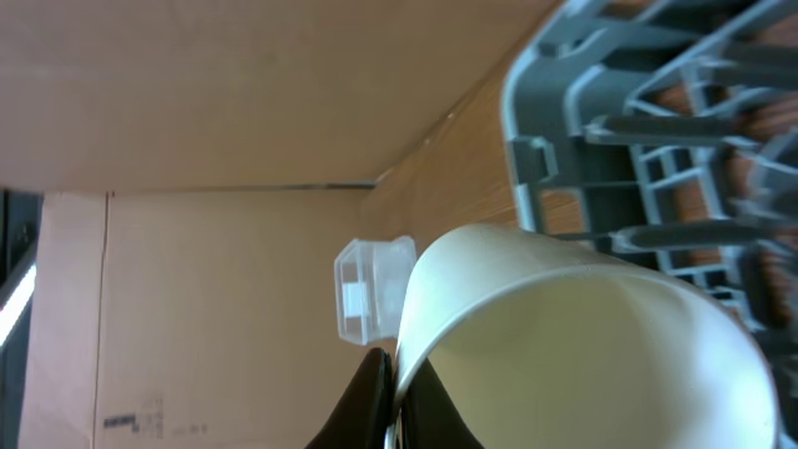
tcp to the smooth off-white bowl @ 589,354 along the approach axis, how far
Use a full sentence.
The fingertips would draw level with the smooth off-white bowl @ 589,354 after a forward move of 3.0 centimeters.
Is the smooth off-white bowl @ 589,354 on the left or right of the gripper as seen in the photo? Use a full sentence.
For alignment with the smooth off-white bowl @ 589,354, the direction of travel is right.
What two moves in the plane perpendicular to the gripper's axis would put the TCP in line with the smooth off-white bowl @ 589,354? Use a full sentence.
To center the smooth off-white bowl @ 589,354 on the tool axis, the gripper moves 6.3 centimeters to the right and 2.2 centimeters down.
